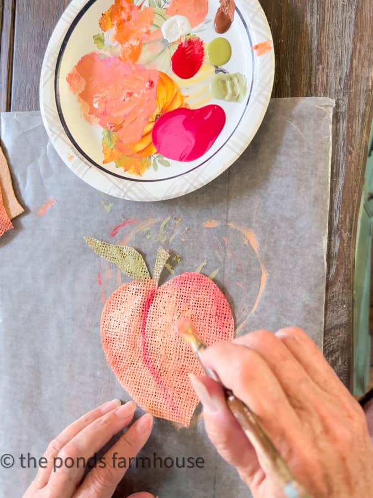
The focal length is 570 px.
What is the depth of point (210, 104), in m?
0.407
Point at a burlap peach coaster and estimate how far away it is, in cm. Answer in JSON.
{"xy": [157, 333], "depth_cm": 42.5}
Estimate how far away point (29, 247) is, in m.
0.460
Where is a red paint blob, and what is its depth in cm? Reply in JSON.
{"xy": [188, 132], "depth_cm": 41.0}
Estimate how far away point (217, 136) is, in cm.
40.4
